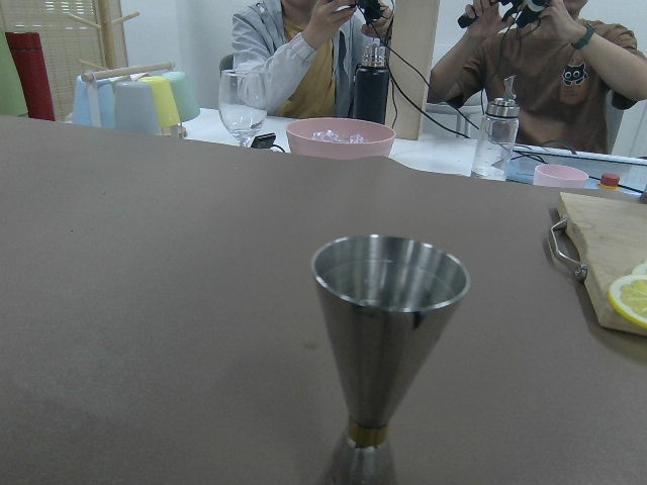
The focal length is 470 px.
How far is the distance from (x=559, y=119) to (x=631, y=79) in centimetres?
23.5

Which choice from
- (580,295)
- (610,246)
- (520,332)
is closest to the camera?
(520,332)

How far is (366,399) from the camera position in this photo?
5.92 inches

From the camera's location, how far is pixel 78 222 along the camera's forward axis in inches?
16.92

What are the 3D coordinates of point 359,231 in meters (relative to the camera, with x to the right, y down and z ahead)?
(0.033, -0.012, 0.438)

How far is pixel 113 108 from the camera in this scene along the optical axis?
82.7cm

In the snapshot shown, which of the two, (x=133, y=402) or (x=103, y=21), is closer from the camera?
(x=133, y=402)

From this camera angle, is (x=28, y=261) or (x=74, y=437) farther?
(x=28, y=261)

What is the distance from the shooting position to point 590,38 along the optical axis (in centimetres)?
115.9

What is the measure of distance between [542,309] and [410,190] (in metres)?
0.245

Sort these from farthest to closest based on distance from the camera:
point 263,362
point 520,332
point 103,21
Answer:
1. point 103,21
2. point 520,332
3. point 263,362

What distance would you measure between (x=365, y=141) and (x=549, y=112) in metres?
0.822

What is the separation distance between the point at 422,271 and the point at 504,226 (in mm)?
340

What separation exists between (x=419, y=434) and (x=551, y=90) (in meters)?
1.432

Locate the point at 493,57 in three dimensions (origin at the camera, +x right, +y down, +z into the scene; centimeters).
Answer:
(52.5, -58.2, 145.3)

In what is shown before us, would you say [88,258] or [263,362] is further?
[88,258]

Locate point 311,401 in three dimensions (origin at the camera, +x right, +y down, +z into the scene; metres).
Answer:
(-0.006, 0.082, 0.247)

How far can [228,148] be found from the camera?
67.3 cm

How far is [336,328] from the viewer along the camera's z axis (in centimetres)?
13.7

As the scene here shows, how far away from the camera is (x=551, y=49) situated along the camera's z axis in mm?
1361

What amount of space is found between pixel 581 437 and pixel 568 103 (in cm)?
138.9

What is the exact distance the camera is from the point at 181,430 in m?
0.227

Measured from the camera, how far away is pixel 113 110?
827 mm
